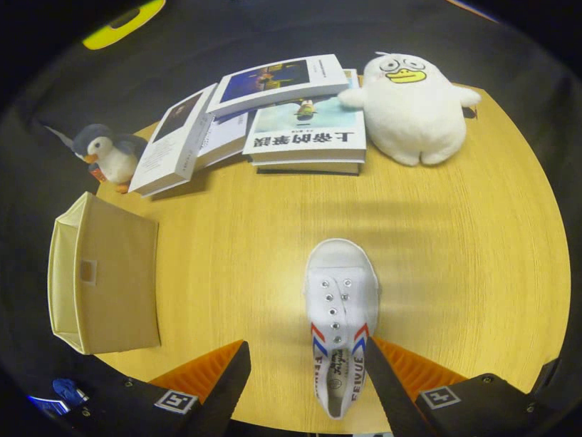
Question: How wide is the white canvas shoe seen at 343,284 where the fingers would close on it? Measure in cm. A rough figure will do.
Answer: The white canvas shoe seen at 343,284: about 7 cm.

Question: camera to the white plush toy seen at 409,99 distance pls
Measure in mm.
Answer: The white plush toy seen at 409,99 sits about 204 mm away.

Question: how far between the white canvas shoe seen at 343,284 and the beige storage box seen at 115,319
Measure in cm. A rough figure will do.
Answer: The distance is about 34 cm.

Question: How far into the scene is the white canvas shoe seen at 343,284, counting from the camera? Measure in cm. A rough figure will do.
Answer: Somewhere near 25 cm.

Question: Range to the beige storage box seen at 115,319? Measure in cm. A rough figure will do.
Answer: 25 cm or so.

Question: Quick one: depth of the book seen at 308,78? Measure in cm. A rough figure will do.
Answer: Depth: 27 cm.

